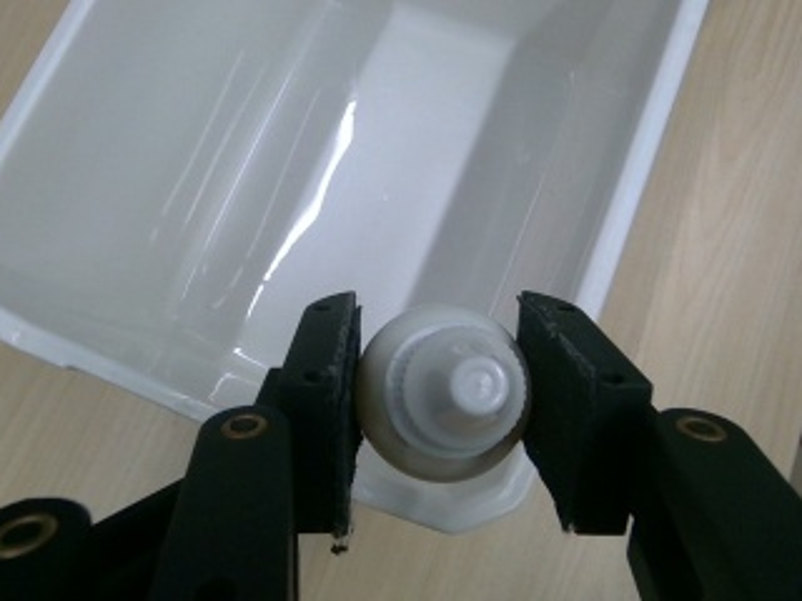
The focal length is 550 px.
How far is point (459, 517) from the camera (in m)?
0.132
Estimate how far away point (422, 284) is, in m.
0.279
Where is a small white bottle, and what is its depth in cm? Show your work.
Pixel: (439, 394)
Edges: (442, 306), (442, 482)
Apparent size = 482 - 306 = 176 px
Physical size ≈ 2.8 cm
Depth = focal length * physical size / apparent size = 550 * 2.8 / 176 = 8.8 cm
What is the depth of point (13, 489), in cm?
26.8
